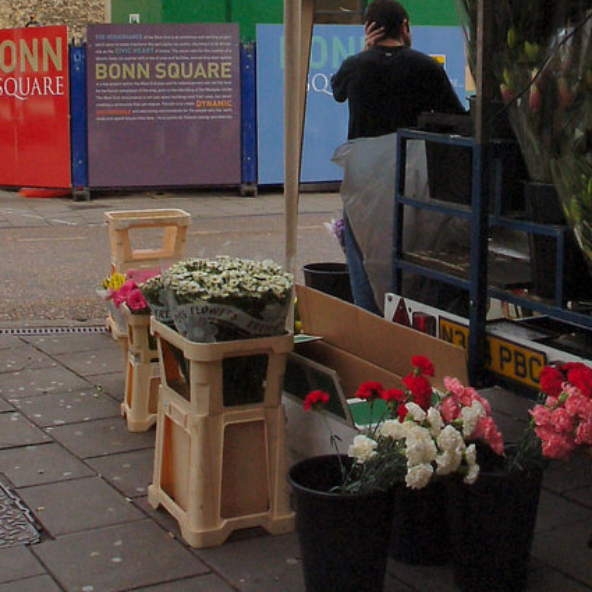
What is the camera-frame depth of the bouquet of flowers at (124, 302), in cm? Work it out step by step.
Edges: (115, 267), (115, 338)
Real span parallel to the image plane ≈ 34.9 cm
Apparent span = 338 − 267 = 71 px
Focal length ≈ 1080 px
Depth = focal length × real span / apparent span = 1080 × 34.9 / 71 = 530.9 cm
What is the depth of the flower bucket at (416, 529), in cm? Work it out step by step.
Edges: (434, 479), (434, 567)
Real span parallel to the image plane ≈ 30.3 cm
Apparent span = 567 − 479 = 88 px
Depth = focal length × real span / apparent span = 1080 × 30.3 / 88 = 371.9 cm
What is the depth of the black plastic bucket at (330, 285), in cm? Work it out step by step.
Edges: (304, 283), (350, 283)
Real span parallel to the image plane ≈ 25.9 cm
Apparent span = 350 − 304 = 46 px
Depth = focal length × real span / apparent span = 1080 × 25.9 / 46 = 608.1 cm
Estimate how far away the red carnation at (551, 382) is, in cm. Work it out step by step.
Edges: (551, 363), (551, 397)
Real span parallel to the image plane ≈ 10.9 cm
Apparent span = 397 − 363 = 34 px
Depth = focal length × real span / apparent span = 1080 × 10.9 / 34 = 346.2 cm
